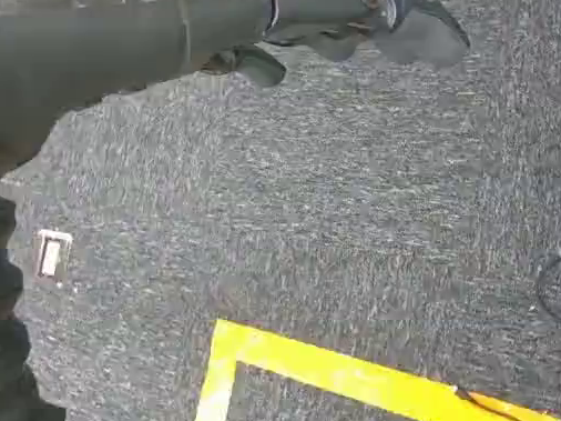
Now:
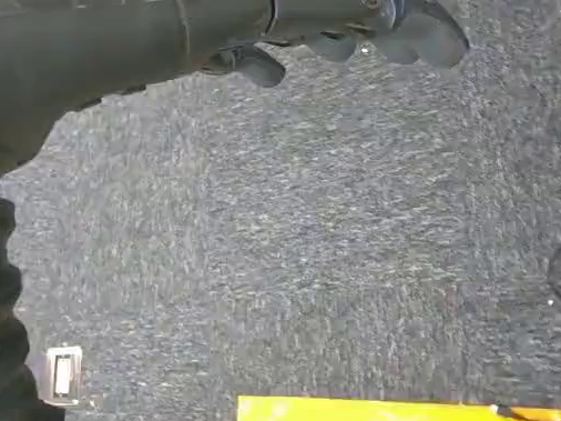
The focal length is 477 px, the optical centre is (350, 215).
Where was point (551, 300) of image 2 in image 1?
[533, 306]
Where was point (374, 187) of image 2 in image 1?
[391, 153]
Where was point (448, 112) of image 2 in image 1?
[483, 98]
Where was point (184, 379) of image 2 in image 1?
[168, 290]
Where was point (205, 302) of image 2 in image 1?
[201, 223]
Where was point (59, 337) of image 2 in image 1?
[51, 220]
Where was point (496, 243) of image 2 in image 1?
[496, 239]
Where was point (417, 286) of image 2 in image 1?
[410, 260]
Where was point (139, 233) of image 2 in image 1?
[147, 139]
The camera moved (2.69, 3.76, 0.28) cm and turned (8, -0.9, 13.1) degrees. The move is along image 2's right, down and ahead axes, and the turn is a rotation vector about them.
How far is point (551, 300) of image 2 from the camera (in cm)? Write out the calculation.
Same point in image 1: (533, 306)
Lens distortion: small
Corrected for the turn = (533, 306) rotated by (-8, 0.9, -13.1) degrees = (572, 330)
Parallax in y = 330 - 300 = 30 px
Pixels from centre = 330 - 215 = 115 px
Depth = (focal length * move down - pixels from centre * move ahead) / parallax = (477 * 3.76 - 115 * 0.28) / 30 = (1793.52 - 32.2) / 30 = 1761.32 / 30 = 58.7 cm
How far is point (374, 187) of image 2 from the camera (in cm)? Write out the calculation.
Same point in image 1: (391, 153)
Lens distortion: small
Corrected for the turn = (391, 153) rotated by (-8, 0.9, -13.1) degrees = (391, 211)
Parallax in y = 211 - 187 = 24 px
Pixels from centre = 211 - 215 = -4 px
Depth = (focal length * move down - pixels from centre * move ahead) / parallax = (477 * 3.76 - (-4) * 0.28) / 24 = (1793.52 - (-1.12)) / 24 = 1794.64 / 24 = 74.8 cm
